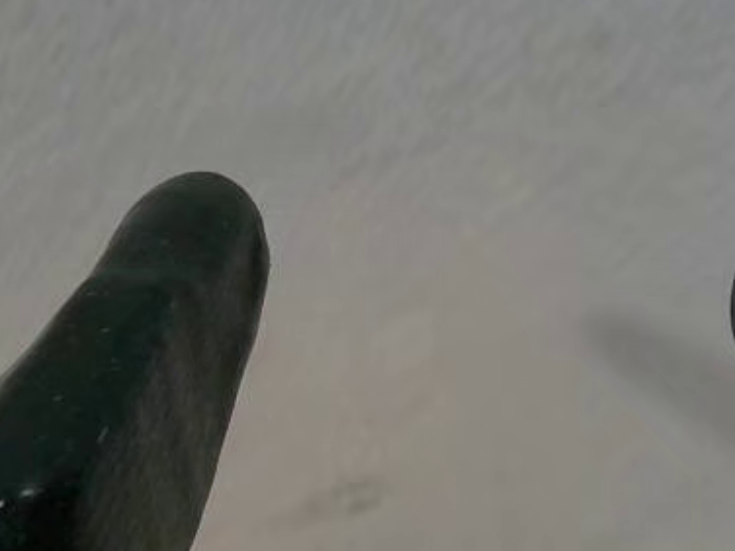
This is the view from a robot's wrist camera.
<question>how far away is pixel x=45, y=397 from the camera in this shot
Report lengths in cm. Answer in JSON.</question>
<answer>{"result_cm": 6.5}</answer>
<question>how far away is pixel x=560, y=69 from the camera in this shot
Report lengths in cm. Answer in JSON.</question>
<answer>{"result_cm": 13.6}</answer>
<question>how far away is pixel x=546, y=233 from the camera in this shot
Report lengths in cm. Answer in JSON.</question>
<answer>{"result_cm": 16.2}</answer>
